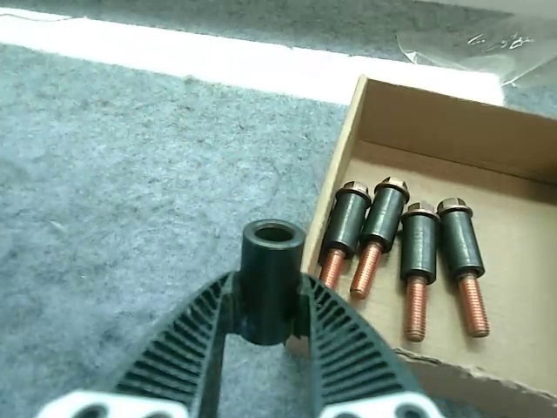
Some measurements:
distance from the surface at (169, 33) to the black sleeve at (272, 252) is roughly 297 mm
In this photo, of the surface at (460, 351) and the black sleeve at (272, 252), the one closer to the camera is the black sleeve at (272, 252).
The segment joining the surface at (460, 351) and the surface at (277, 206) has a length of 122 mm.
The camera is separated from the surface at (195, 80) by 303 mm.
Between the surface at (52, 54) and the surface at (195, 80), the distance is 119 mm.
Of the pair the surface at (277, 206) and the surface at (243, 19), the one farther out is the surface at (243, 19).
A straight line from the surface at (243, 19) to the surface at (197, 14) would be 42 mm long.
